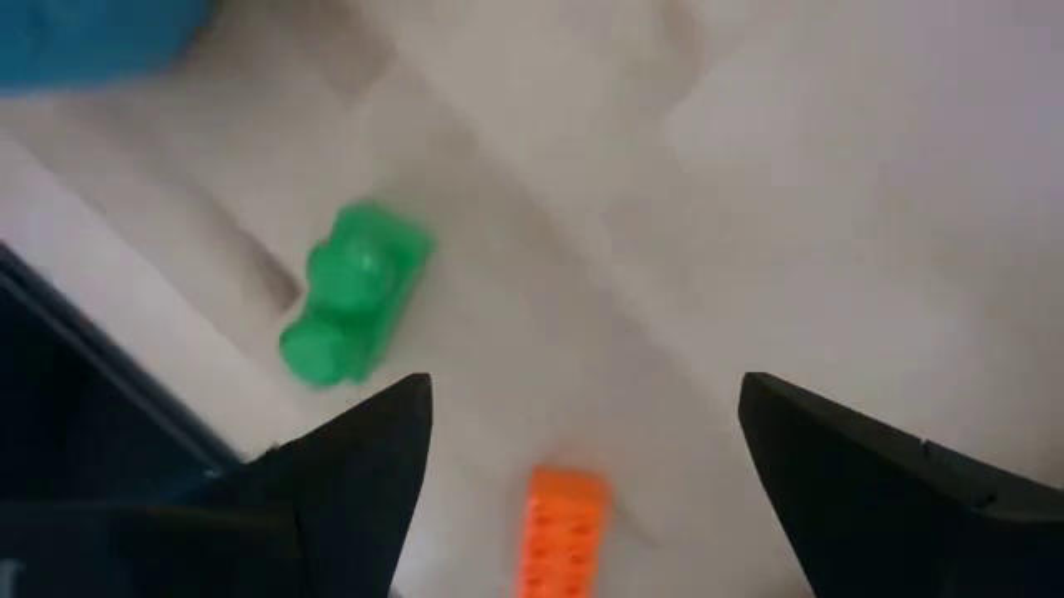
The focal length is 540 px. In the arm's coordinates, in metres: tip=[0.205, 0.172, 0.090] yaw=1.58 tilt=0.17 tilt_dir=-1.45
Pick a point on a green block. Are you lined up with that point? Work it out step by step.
Green block: pixel (354, 291)
Spot straight below the gripper: (607, 255)
Gap right in the image ≈ -0.085 m
Gap up in the image ≈ -0.009 m
Image right, in the arm's axes = (cos(yaw), sin(yaw)) = (cos(1.58), sin(1.58)) = (-0.009, 1.000)
Image up, in the arm's axes = (-sin(yaw), cos(yaw)) = (-1.000, -0.009)
Move = gap right · image right + gap up · image up = -0.085 · (-0.009, 1.000) + (-0.009) · (-1.000, -0.009) = (0.010, -0.085) m
Target = tip + move = (0.205, 0.172) + (0.010, -0.085) = (0.215, 0.087) m
Distance to move = √(0.010² + (-0.085)²) = 0.086 m
Lined up (within 0.02 m)? 0.086 ≥ 0.02, so no
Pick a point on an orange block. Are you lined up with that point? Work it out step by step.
Orange block: pixel (559, 530)
Spot straight below the gripper: (607, 255)
Gap right in the image ≈ -0.013 m
Gap up in the image ≈ -0.120 m
Image right, in the arm's axes = (cos(yaw), sin(yaw)) = (cos(1.58), sin(1.58)) = (-0.009, 1.000)
Image up, in the arm's axes = (-sin(yaw), cos(yaw)) = (-1.000, -0.009)
Move = gap right · image right + gap up · image up = -0.013 · (-0.009, 1.000) + (-0.120) · (-1.000, -0.009) = (0.120, -0.012) m
Target = tip + move = (0.205, 0.172) + (0.120, -0.012) = (0.325, 0.160) m
Distance to move = √(0.120² + (-0.012)²) = 0.121 m
Lined up (within 0.02 m)? 0.121 ≥ 0.02, so no
